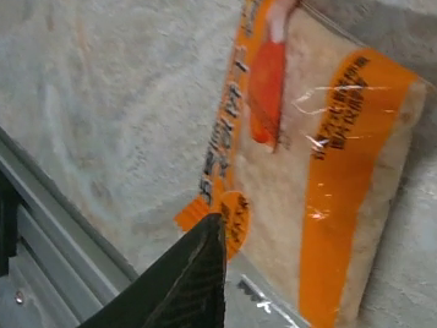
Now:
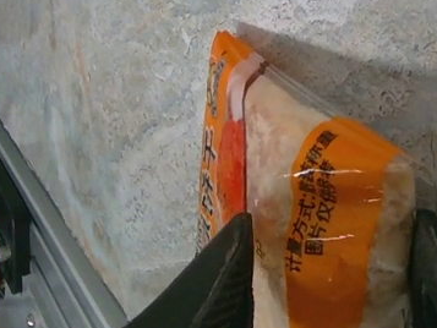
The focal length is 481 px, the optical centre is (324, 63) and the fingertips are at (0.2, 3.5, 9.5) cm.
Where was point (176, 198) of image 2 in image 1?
[179, 136]
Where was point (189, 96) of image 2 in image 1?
[192, 43]
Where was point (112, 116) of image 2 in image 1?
[113, 78]
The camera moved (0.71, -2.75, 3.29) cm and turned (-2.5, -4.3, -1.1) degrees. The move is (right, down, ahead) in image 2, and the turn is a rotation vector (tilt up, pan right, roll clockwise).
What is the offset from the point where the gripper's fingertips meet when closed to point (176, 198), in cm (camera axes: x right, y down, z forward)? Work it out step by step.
Same point in image 1: (179, 136)
Lens distortion: small
With the camera's turn undone = (179, 136) rotated by (2.5, 4.3, 1.1) degrees = (217, 111)
Shift in y = 111 - 198 = -87 px
Pixels from centre = 111 - 63 = 48 px
Depth = (focal length * move down - pixels from centre * move ahead) / shift = (481 * (-2.75) - 48 * 3.29) / (-87) = (-1322.75 - 157.92) / (-87) = -1480.67 / (-87) = 17.0 cm
Right of the camera = (x - centre x) * depth / focal length = (176 - 324) * 17.0 / 481 = -5.2 cm
Down from the camera = (y - centre y) * depth / focal length = (198 - 63) * 17.0 / 481 = 4.8 cm
Offset = (right, down, depth) - fingertips = (-5.2, 4.8, 17.0) - (0.2, 3.5, 9.5) = (-5.4, 1.3, 7.5) cm
Would the fingertips close on that exact spot? no
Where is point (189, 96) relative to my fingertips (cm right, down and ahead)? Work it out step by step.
Same point in image 1: (192, 43)
Lens distortion: small
With the camera's turn undone = (192, 43) rotated by (2.5, 4.3, 1.1) degrees = (230, 20)
Shift in y = 20 - 96 = -76 px
Pixels from centre = 20 - 63 = -43 px
Depth = (focal length * move down - pixels from centre * move ahead) / shift = (481 * (-2.75) - (-43) * 3.29) / (-76) = (-1322.75 - (-141.47)) / (-76) = -1181.28 / (-76) = 15.5 cm
Right of the camera = (x - centre x) * depth / focal length = (189 - 324) * 15.5 / 481 = -4.4 cm
Down from the camera = (y - centre y) * depth / focal length = (96 - 63) * 15.5 / 481 = 1.1 cm
Offset = (right, down, depth) - fingertips = (-4.4, 1.1, 15.5) - (0.2, 3.5, 9.5) = (-4.6, -2.4, 6.0) cm
Would the fingertips close on that exact spot? no
